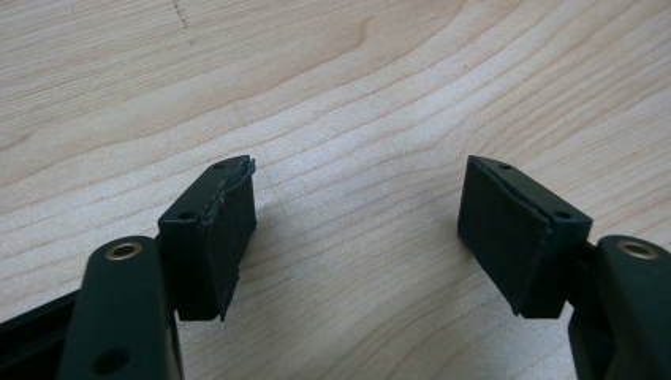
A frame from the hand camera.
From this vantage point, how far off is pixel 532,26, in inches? 5.8
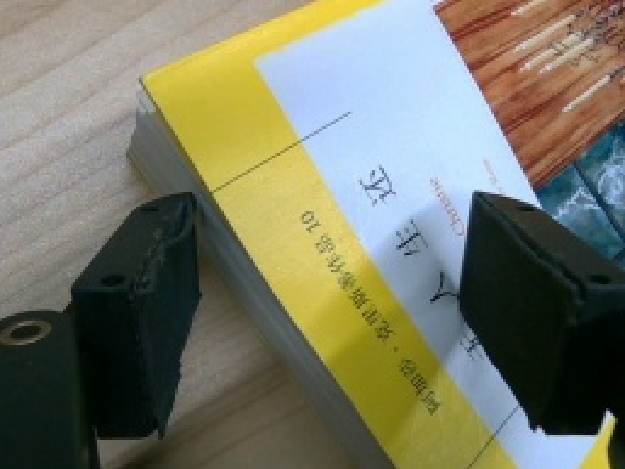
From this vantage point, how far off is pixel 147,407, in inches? 2.8
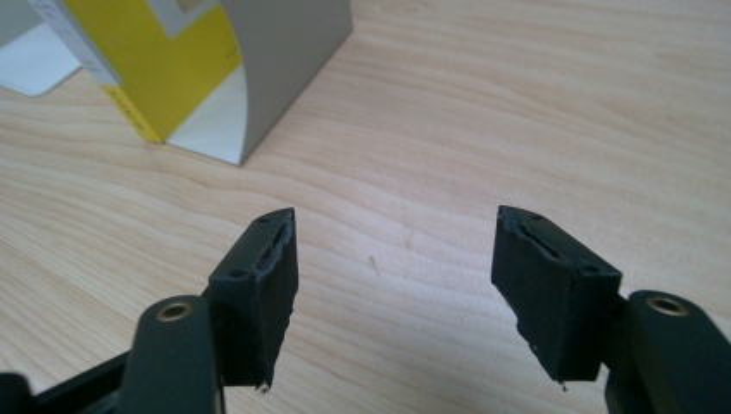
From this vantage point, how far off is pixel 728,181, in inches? 6.5
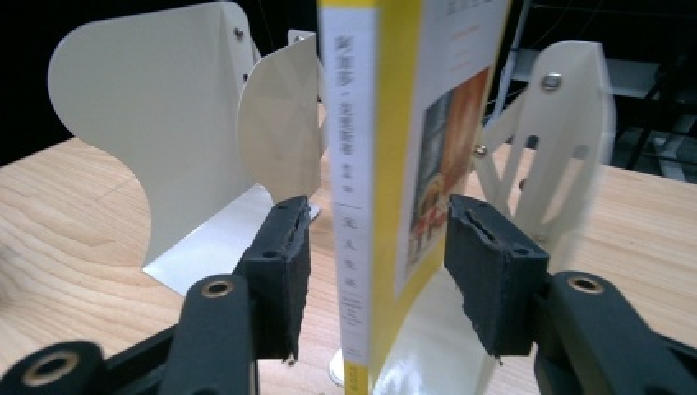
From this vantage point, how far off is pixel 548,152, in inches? 8.5
